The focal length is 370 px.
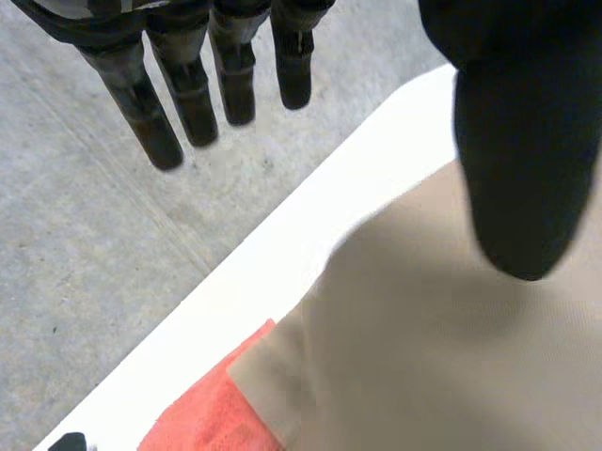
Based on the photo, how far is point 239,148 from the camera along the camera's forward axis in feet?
2.172

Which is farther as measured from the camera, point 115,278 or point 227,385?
point 115,278

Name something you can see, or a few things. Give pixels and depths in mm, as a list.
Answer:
- orange cloth (202, 417): 264 mm

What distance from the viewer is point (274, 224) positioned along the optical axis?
628mm

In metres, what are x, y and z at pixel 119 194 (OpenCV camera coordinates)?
(-0.274, -0.052, 0.552)

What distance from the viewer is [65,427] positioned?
48.1 centimetres

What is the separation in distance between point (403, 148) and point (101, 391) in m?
0.543

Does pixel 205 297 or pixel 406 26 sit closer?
pixel 205 297

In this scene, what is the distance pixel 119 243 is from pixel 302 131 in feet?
1.302

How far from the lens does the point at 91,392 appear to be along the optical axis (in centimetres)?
52.4

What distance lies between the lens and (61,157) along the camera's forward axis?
0.512m

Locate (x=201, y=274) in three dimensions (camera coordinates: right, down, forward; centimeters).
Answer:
(-16.8, 7.8, 61.9)

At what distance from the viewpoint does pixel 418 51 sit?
0.939m

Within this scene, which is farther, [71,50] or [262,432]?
[71,50]

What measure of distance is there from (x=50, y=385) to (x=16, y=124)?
35.5 cm

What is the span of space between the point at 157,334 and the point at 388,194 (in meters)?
0.391

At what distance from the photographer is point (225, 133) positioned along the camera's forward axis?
648 mm

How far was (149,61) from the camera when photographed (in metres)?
0.577
